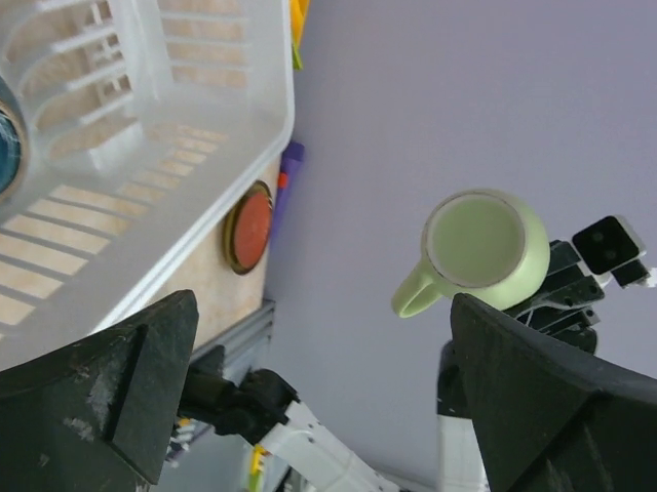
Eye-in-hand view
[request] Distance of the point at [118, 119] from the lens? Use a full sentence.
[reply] The z-distance from the camera to the point at [118, 119] is 34.4 centimetres.
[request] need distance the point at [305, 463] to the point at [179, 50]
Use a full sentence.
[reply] The Euclidean distance from the point at [305, 463] to the point at [179, 50] measures 49.1 centimetres.
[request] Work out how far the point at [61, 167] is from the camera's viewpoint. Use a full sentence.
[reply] In this image, the depth of the point at [61, 167] is roughly 32.1 centimetres.
